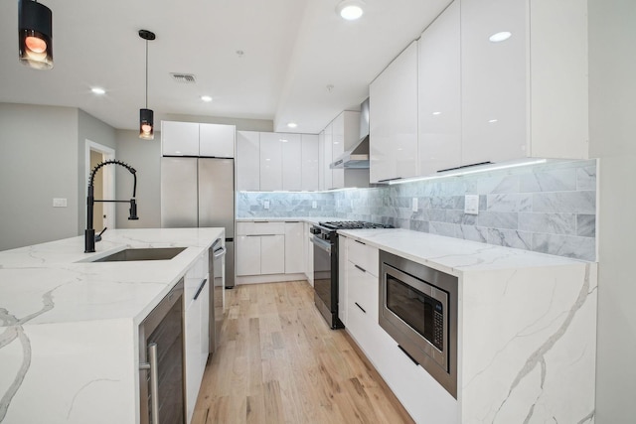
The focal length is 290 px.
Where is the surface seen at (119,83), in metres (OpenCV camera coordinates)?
(-2.28, -1.47, 3.37)

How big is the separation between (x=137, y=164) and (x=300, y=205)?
3106 mm

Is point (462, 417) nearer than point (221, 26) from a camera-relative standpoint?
Yes

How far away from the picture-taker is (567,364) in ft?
4.01

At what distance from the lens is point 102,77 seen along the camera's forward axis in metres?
3.21

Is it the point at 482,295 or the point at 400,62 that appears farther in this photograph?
the point at 400,62

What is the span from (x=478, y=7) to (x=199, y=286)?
1.98 meters

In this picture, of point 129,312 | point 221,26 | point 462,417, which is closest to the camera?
point 129,312

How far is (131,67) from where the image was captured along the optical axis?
2.96 m

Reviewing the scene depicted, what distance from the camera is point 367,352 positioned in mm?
2100

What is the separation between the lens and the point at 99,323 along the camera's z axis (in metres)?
0.65

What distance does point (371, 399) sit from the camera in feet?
5.79

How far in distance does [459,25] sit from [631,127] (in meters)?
0.88

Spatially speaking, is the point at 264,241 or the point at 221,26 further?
the point at 264,241

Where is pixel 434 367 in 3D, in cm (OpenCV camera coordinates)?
(52, 70, 131)

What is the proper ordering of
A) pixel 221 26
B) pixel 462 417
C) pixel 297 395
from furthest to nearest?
pixel 221 26 > pixel 297 395 > pixel 462 417

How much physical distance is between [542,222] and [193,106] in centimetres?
424

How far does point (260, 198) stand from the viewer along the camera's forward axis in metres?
4.82

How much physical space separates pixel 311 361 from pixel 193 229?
5.01 feet

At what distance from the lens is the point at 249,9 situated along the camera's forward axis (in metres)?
2.12

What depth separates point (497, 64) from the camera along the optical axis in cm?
128

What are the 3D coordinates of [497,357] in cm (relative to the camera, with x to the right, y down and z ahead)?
(71, 58, 116)

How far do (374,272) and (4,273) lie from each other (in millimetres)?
1756
